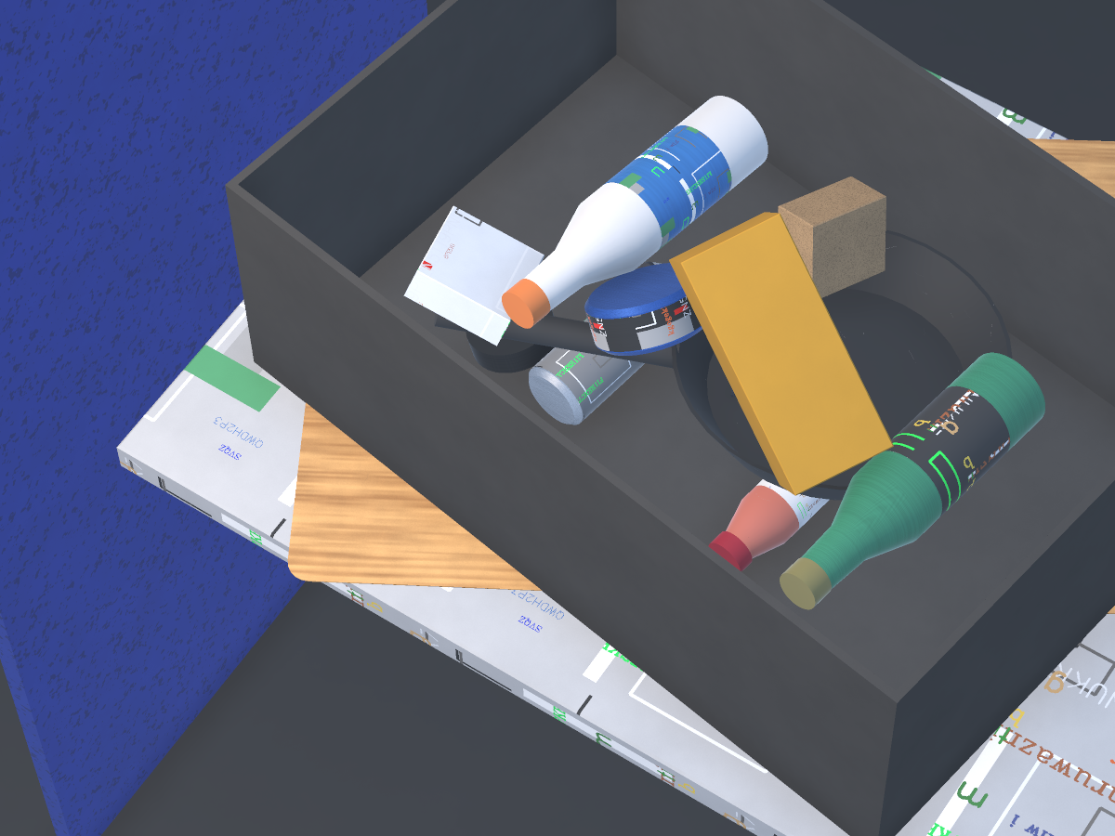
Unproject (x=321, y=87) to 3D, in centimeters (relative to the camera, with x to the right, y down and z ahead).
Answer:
(-20.4, -28.4, 296.9)

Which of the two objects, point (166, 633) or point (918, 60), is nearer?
point (166, 633)

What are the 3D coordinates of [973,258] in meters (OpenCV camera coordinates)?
(0.305, -0.117, 2.527)

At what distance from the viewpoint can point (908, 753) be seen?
7.352 feet

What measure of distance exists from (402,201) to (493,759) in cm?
94.6

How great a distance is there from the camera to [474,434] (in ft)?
7.71

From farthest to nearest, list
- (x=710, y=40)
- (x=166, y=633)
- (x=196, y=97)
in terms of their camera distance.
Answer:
(x=166, y=633) > (x=196, y=97) > (x=710, y=40)

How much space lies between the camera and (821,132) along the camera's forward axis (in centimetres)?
256.3

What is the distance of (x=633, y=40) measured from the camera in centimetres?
267.4

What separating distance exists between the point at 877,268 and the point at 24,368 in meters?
0.71

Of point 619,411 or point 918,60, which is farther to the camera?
point 918,60

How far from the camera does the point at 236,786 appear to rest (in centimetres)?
336.8

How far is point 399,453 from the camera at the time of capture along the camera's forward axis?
8.113ft

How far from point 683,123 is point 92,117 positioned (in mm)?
485

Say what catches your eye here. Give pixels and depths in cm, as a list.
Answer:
- bottle (921,473): 228.5 cm

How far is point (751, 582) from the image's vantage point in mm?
2197

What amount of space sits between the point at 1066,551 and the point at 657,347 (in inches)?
12.42

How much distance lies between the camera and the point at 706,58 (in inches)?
102.82
